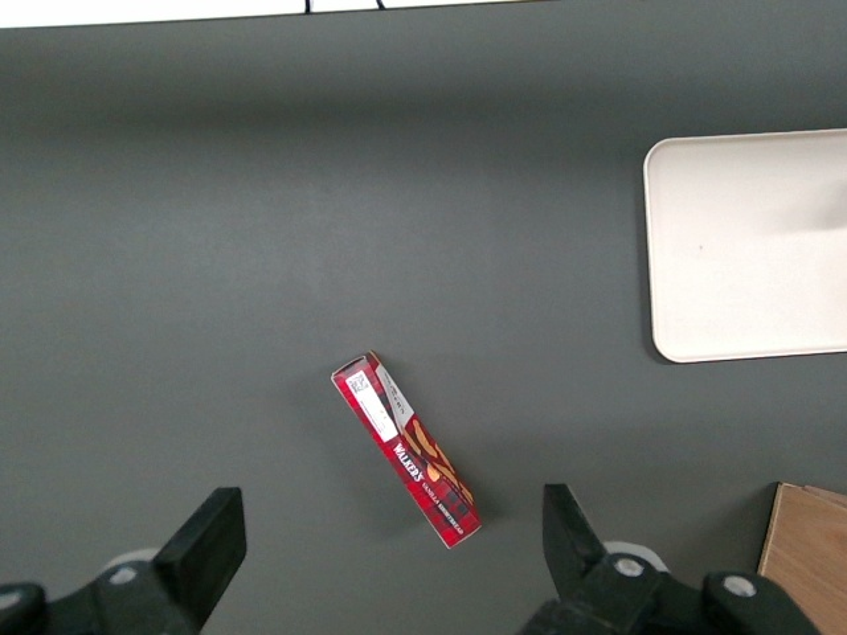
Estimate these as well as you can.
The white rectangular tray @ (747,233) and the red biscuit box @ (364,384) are 489 mm apart.
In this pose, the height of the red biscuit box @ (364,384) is 110 mm.
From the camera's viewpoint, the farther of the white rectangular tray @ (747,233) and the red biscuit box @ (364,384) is the white rectangular tray.
